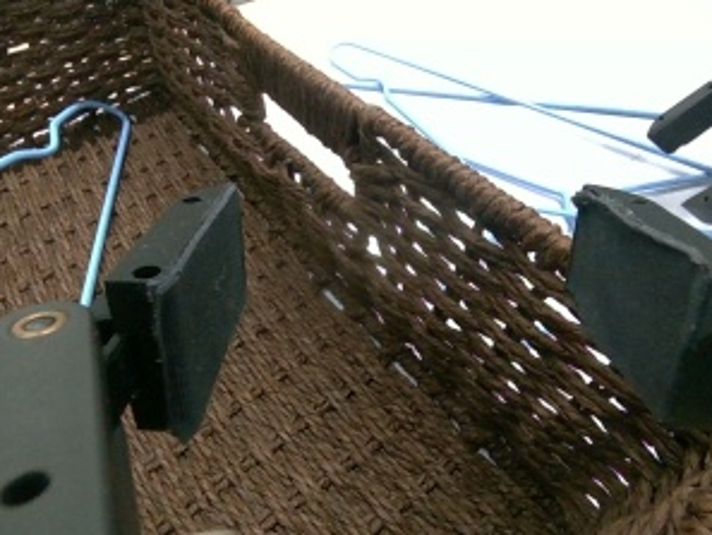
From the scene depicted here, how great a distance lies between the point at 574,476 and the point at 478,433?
48mm

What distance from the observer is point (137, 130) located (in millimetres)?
350

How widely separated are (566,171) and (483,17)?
0.21m

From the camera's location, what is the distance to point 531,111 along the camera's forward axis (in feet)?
1.22

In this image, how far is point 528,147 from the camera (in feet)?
1.13

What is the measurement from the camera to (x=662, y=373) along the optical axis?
84 millimetres

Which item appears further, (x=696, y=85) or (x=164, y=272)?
(x=696, y=85)

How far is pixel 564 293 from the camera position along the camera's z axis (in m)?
0.14

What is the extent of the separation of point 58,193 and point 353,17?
0.951ft

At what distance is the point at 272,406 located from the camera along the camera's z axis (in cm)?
22.7

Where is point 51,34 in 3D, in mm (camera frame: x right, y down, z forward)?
(-179, -137, 310)

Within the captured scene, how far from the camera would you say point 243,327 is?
0.25 m

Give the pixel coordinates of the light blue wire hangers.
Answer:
(492,101)

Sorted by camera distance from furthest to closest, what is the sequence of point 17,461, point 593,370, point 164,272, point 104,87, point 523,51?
point 523,51, point 104,87, point 593,370, point 164,272, point 17,461

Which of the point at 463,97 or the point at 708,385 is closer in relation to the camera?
the point at 708,385

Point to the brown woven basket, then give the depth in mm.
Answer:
(406, 219), 189 mm

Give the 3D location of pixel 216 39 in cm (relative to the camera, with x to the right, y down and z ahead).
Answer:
(-6.7, -11.0, 25.2)

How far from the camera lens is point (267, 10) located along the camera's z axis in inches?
20.01

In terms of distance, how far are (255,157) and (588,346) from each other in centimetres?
18.6
